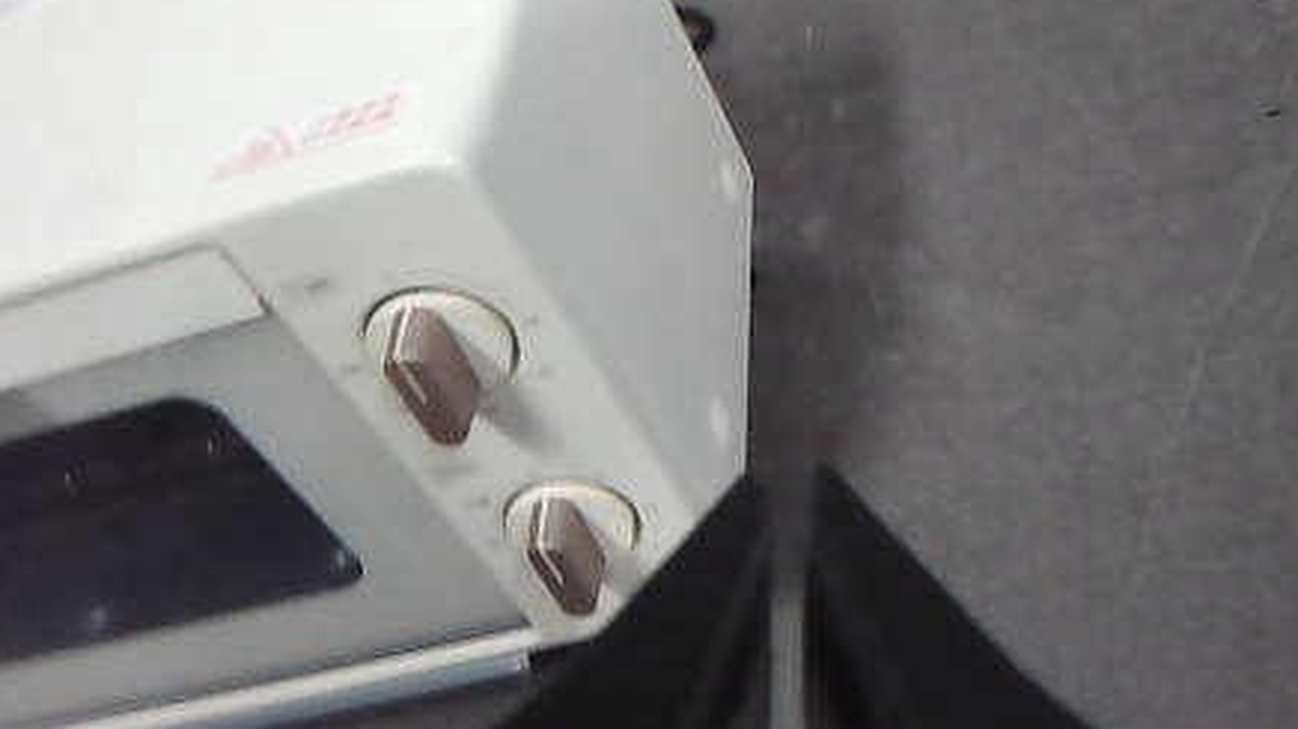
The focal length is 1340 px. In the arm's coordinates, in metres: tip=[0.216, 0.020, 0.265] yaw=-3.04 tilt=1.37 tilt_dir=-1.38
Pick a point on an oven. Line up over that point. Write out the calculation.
Oven: pixel (251, 343)
Where the gripper would land: below the image
Gap right in the image ~ -0.162 m
Gap up in the image ~ 0.162 m
Image right, in the arm's axes = (cos(yaw), sin(yaw)) = (cos(-3.04), sin(-3.04)) = (-0.995, -0.101)
Image up, in the arm's axes = (-sin(yaw), cos(yaw)) = (0.101, -0.995)
Move = gap right * image right + gap up * image up = -0.162 * (-0.995, -0.101) + 0.162 * (0.101, -0.995) = (0.178, -0.145) m
Target = tip + move = (0.216, 0.020) + (0.178, -0.145) = (0.394, -0.125) m
Distance to move = sqrt(0.178**2 + (-0.145)**2) = 0.230 m
Lined up already (within 0.02 m)? 0.230 >= 0.02, so no
